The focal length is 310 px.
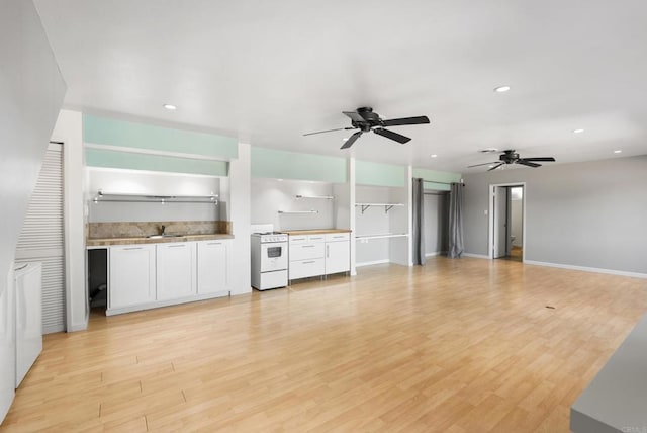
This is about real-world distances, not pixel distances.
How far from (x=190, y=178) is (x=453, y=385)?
446 centimetres

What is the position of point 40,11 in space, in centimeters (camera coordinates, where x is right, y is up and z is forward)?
(-158, 114, 176)

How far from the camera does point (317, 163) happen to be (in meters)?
5.99

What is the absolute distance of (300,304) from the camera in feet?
14.7

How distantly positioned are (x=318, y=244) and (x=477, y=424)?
4.09 meters

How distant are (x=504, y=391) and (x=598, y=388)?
6.37ft

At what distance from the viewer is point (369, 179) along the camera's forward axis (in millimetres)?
6926

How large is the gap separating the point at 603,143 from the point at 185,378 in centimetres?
652

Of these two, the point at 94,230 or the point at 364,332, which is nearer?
the point at 364,332

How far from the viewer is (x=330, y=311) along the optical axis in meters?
4.16

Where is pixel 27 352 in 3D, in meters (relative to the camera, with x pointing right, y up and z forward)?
(-2.38, -1.09, 2.53)

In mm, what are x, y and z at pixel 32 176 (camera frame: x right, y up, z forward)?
(-1737, 239, 1883)

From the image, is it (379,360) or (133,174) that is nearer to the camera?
(379,360)

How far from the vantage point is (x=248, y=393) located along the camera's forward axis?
2311mm

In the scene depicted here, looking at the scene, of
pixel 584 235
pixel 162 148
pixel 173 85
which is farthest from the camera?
pixel 584 235

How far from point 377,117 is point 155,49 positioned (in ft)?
6.63

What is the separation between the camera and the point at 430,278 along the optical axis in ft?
20.0

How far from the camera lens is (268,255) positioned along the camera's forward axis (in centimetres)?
521

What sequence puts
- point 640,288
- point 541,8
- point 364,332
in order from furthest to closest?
point 640,288
point 364,332
point 541,8

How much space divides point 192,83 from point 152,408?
253 centimetres

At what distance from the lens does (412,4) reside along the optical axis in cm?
171

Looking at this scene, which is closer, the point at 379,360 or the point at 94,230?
the point at 379,360

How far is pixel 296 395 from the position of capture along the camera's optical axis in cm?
229
